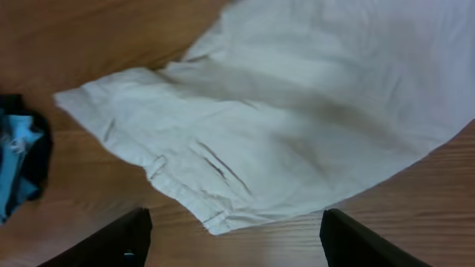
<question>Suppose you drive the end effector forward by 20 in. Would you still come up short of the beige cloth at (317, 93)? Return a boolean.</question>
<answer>false</answer>
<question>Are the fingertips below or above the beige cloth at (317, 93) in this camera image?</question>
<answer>In the camera image, the fingertips are below the beige cloth at (317, 93).</answer>
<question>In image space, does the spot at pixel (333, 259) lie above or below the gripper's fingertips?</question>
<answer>In the image, the spot at pixel (333, 259) is below the gripper's fingertips.</answer>
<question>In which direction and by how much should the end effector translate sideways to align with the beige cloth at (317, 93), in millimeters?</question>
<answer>Approximately 108 mm to the right.</answer>
